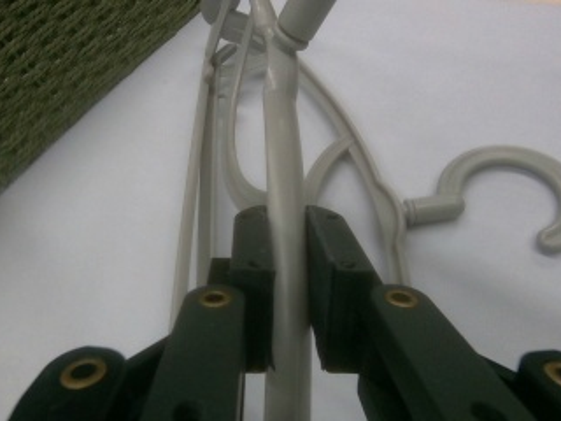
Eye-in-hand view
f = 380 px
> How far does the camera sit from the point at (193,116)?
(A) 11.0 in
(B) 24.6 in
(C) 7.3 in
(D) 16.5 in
A
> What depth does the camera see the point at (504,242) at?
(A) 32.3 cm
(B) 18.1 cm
B
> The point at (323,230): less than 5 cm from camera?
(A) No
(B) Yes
A
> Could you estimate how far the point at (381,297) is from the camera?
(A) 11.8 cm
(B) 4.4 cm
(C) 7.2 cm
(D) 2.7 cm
C
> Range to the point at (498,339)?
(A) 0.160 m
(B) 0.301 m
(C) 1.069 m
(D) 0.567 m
A
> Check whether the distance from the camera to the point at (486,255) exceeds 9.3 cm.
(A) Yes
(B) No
A
